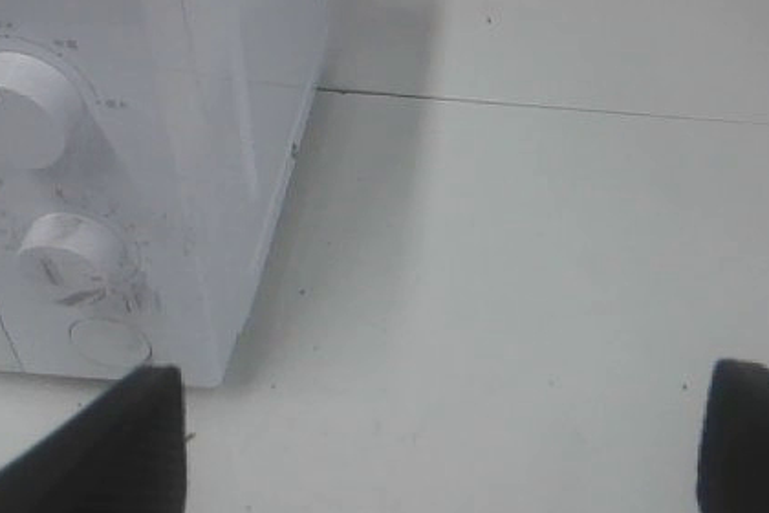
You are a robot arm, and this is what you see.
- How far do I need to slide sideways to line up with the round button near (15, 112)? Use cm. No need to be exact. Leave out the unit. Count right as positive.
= -13
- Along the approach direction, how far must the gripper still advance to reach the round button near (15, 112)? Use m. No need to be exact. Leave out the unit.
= 0.19
